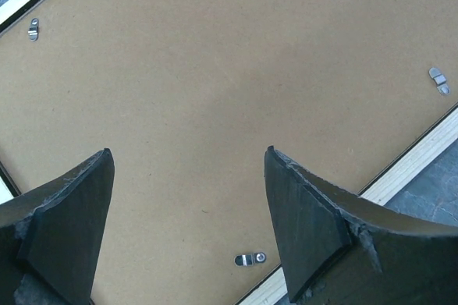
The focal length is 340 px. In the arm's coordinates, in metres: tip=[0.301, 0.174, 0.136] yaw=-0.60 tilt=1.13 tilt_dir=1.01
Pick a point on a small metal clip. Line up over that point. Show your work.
Small metal clip: pixel (438, 76)
Going straight down, the gripper lands at: (204, 176)
Gap right in the image ≈ 0.181 m
Gap up in the image ≈ 0.073 m
Image right, in the arm's axes = (cos(yaw), sin(yaw)) = (cos(-0.60), sin(-0.60)) = (0.825, -0.565)
Image up, in the arm's axes = (-sin(yaw), cos(yaw)) = (0.565, 0.825)
Move = gap right × image right + gap up × image up = 0.181 × (0.825, -0.565) + 0.073 × (0.565, 0.825) = (0.191, -0.042) m
New position = tip + move = (0.301, 0.174) + (0.191, -0.042) = (0.492, 0.132) m
Length of the move = √(0.191² + (-0.042)²) = 0.196 m
Lined up before moving (within 0.02 m)? 0.196 ≥ 0.02, so no
